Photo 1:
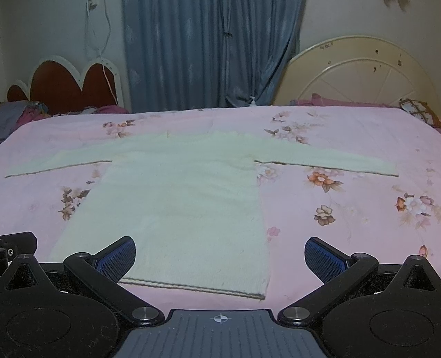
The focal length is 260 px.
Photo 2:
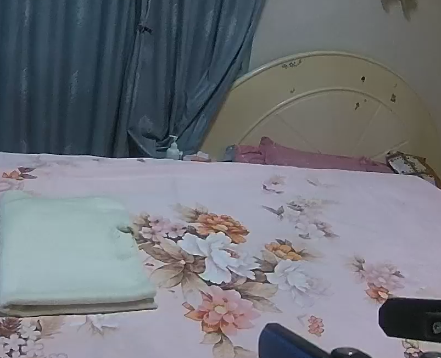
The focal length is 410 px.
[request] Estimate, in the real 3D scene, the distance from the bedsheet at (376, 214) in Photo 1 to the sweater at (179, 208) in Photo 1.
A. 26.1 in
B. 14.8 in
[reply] B. 14.8 in
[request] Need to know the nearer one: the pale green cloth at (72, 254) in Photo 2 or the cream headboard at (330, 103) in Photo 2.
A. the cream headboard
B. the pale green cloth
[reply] B. the pale green cloth
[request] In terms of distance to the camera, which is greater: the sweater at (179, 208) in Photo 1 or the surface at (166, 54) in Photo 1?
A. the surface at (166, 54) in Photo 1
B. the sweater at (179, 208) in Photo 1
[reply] A. the surface at (166, 54) in Photo 1
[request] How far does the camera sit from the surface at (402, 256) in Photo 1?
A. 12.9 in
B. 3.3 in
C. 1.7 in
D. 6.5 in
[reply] A. 12.9 in
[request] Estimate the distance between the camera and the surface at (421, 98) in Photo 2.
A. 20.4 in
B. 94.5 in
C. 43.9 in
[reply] B. 94.5 in
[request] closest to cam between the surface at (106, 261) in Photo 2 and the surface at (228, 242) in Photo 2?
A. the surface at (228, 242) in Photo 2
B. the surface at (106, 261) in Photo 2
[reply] B. the surface at (106, 261) in Photo 2
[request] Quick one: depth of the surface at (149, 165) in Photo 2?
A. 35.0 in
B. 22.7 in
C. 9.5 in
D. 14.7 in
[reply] A. 35.0 in
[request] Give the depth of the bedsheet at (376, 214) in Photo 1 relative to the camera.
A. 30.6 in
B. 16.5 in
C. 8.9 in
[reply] B. 16.5 in
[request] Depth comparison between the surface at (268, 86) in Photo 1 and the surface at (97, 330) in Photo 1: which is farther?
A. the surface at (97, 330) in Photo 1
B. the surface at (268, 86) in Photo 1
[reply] B. the surface at (268, 86) in Photo 1
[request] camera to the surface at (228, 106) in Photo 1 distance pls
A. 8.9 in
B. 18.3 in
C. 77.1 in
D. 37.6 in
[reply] C. 77.1 in
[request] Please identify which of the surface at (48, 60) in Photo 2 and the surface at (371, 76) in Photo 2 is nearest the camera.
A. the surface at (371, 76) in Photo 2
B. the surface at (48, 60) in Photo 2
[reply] B. the surface at (48, 60) in Photo 2
